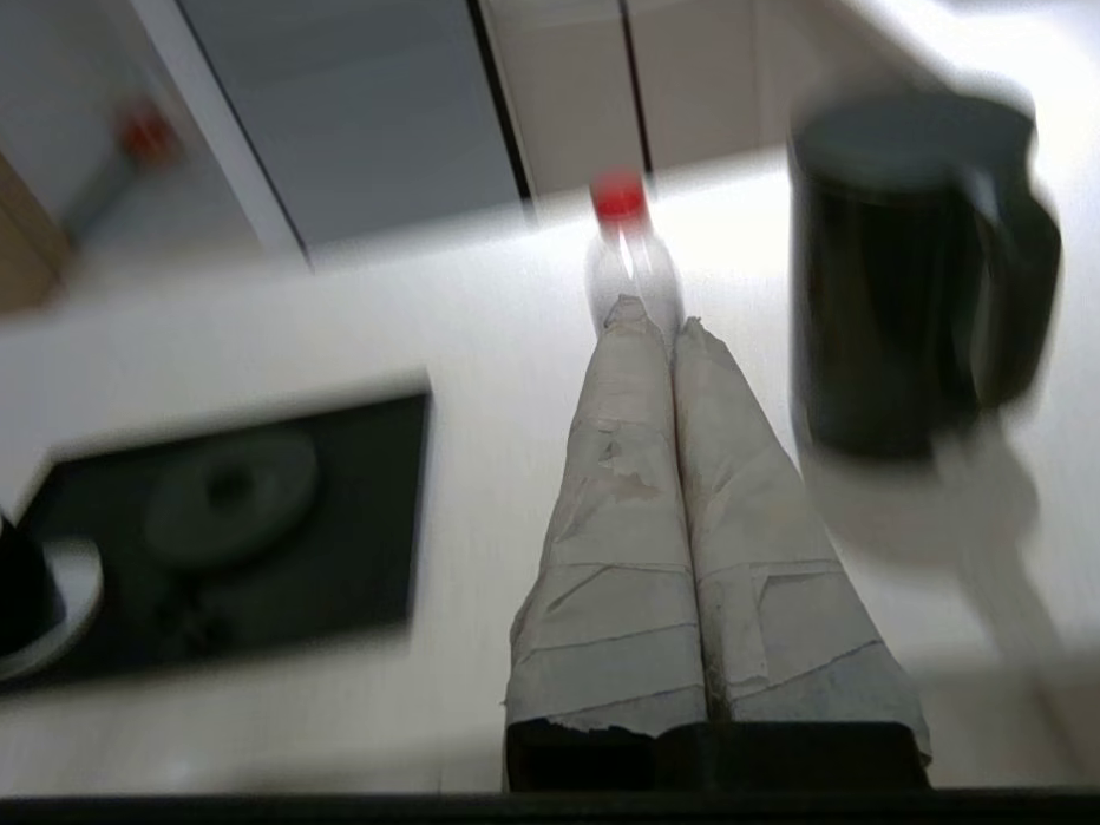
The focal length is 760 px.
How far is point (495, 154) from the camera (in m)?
1.938
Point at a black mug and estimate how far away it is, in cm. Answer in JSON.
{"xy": [925, 236], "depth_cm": 38.0}
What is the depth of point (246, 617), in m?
0.518
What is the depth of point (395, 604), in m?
0.506
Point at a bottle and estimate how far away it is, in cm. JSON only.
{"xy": [632, 268], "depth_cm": 45.2}
